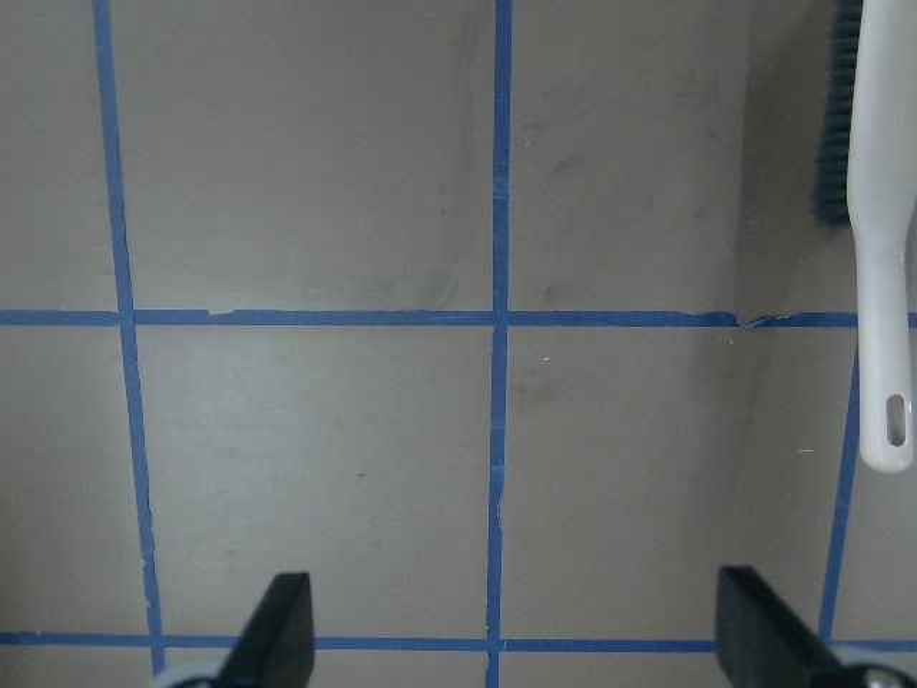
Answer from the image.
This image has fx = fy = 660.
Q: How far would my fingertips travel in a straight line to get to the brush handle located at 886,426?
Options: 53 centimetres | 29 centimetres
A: 29 centimetres
